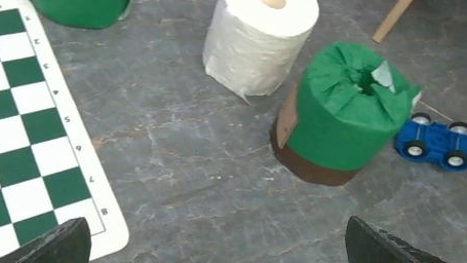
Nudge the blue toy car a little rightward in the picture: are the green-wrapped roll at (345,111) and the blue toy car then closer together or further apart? further apart
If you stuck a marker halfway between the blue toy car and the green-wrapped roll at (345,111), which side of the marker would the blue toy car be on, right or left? right
